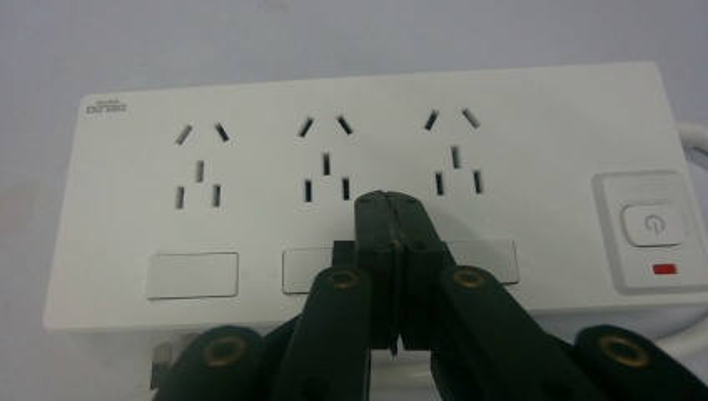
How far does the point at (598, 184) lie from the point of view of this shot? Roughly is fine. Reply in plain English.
The depth is 118 millimeters.
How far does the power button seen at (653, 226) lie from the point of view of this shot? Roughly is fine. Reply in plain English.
The depth is 112 millimeters.
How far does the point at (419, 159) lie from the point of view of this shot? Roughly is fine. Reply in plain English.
The depth is 124 millimeters.
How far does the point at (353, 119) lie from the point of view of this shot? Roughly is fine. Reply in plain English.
The depth is 129 millimeters.
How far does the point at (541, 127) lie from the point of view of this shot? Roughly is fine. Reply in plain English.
The depth is 125 millimeters.
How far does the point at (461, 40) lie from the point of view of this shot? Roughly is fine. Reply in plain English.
The depth is 164 millimeters.
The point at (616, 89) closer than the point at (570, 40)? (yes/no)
Yes
